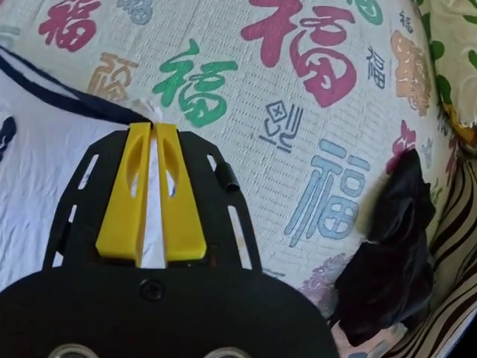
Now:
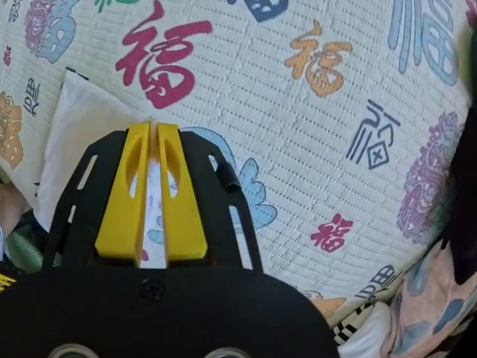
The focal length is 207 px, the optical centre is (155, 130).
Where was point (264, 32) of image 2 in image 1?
hidden
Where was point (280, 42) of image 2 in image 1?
hidden
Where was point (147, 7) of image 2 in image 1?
hidden
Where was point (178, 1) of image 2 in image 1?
hidden
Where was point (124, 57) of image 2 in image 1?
hidden
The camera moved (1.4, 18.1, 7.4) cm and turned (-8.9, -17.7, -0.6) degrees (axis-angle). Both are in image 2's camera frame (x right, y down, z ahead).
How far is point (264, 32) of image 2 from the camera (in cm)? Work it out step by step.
Same point in image 1: hidden, so can't triangulate
Depth ≈ 16.3 cm
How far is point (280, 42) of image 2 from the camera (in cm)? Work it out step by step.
Same point in image 1: hidden, so can't triangulate
Depth ≈ 15.9 cm
